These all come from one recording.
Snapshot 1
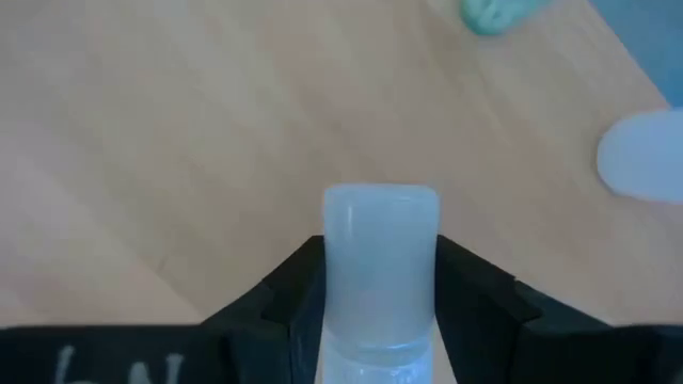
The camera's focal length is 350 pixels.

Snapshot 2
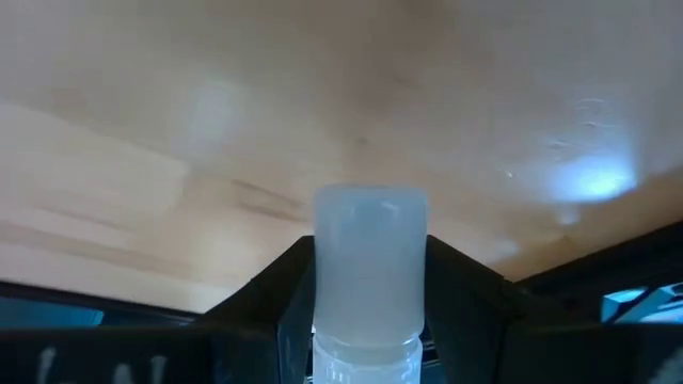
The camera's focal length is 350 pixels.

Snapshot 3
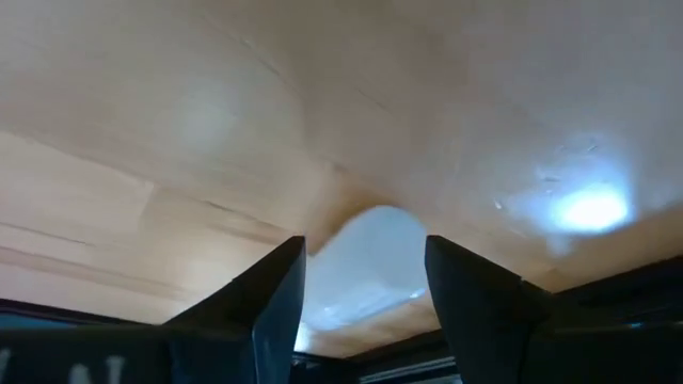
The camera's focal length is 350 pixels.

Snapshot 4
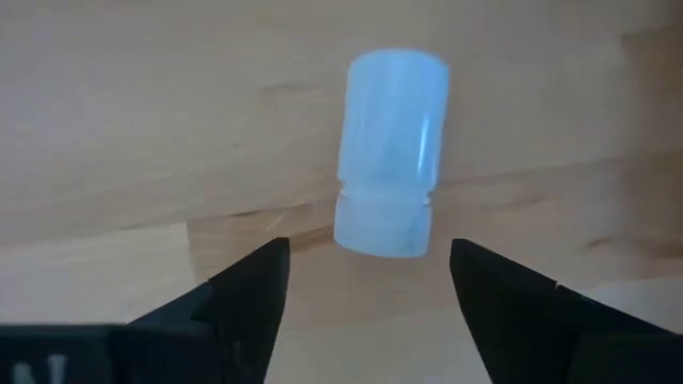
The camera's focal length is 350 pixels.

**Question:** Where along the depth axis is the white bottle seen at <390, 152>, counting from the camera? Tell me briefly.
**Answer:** Around 10.9 centimetres.

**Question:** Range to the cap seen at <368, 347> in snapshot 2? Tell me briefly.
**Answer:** Estimated at 9.4 centimetres.

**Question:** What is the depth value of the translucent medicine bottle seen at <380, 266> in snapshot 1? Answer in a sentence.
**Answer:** It's 9.0 centimetres away.

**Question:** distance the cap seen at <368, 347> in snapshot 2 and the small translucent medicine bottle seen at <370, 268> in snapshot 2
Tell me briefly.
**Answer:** Approximately 2.2 centimetres.

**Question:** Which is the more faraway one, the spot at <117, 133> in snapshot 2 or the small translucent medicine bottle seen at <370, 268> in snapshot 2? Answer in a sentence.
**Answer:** The spot at <117, 133> in snapshot 2 is the more distant one.

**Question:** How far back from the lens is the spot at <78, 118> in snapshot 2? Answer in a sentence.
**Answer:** The depth is 11.7 centimetres.

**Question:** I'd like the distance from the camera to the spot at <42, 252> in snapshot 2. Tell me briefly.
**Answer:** 19.9 centimetres.

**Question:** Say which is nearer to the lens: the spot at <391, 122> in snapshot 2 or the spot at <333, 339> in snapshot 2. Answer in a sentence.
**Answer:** The spot at <333, 339> in snapshot 2 is nearer the lens.

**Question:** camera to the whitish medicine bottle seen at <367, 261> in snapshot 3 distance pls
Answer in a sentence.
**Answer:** It's about 13.3 centimetres away.

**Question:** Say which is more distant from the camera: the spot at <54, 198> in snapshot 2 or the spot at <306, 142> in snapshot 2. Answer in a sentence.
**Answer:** The spot at <54, 198> in snapshot 2 is farther.

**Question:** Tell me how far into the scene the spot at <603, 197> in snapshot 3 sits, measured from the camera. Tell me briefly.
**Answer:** About 12.5 centimetres.

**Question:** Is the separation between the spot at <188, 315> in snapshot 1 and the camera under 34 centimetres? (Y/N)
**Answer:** Y

